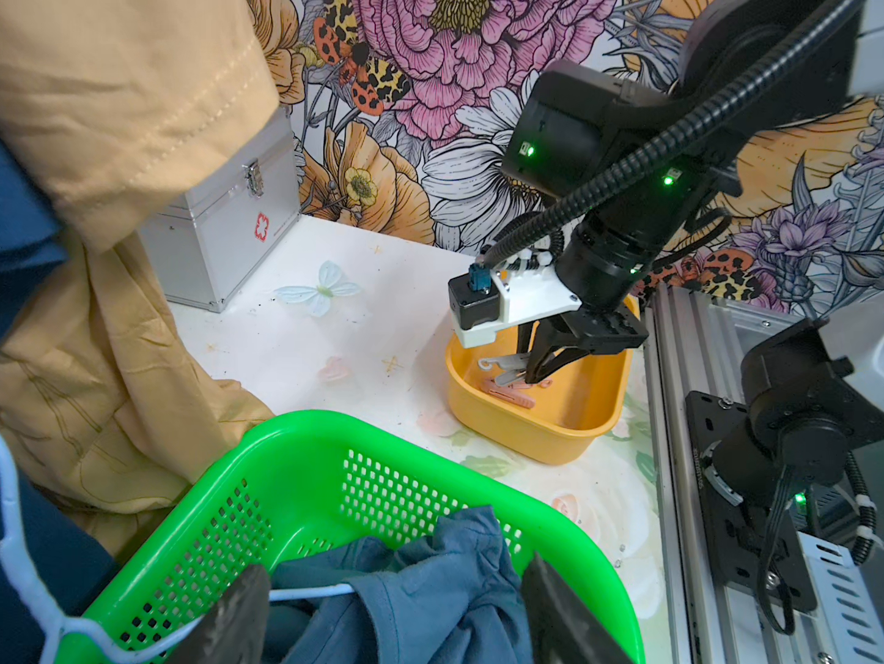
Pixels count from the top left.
Question: The green basket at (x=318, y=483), left or right of the fingertips, and how much, in centimeters? A rough figure will do. Count right as positive.
Answer: -7

Question: How far ahead, along the approach direction, is the green basket from the gripper fingers, in centimeters? A rough figure will do.
Answer: 18

